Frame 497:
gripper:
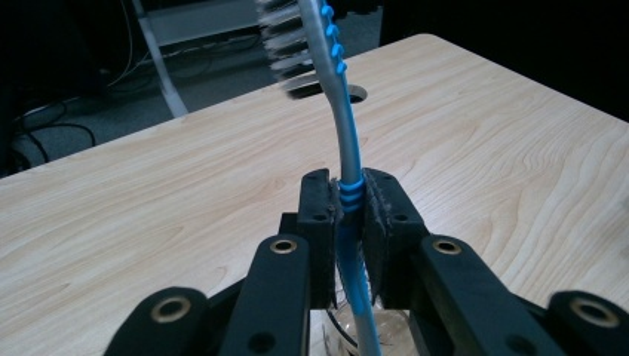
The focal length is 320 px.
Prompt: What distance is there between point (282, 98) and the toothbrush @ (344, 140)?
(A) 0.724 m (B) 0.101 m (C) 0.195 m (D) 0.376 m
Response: (D)

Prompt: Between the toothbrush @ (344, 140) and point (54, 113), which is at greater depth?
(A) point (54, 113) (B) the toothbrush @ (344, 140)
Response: (A)

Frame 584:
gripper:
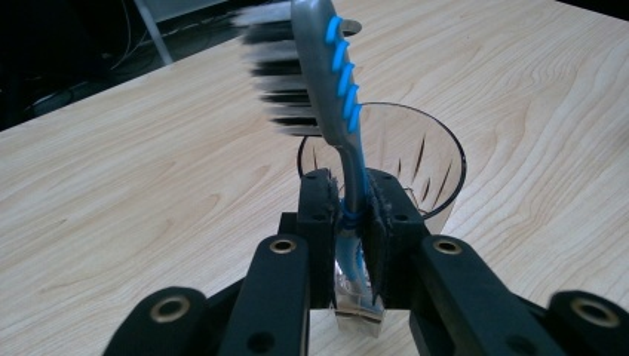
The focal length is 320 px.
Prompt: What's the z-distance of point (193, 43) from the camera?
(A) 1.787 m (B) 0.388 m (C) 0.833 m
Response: (A)

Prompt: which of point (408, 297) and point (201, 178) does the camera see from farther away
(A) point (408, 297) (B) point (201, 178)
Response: (B)

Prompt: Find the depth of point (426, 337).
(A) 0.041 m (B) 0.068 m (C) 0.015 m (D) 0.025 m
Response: (B)

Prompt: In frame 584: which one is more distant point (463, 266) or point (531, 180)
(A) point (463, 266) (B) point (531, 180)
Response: (B)

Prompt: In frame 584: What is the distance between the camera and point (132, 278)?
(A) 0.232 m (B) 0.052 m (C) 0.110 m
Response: (A)

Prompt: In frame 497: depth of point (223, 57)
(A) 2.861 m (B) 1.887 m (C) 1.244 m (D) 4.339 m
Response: (B)

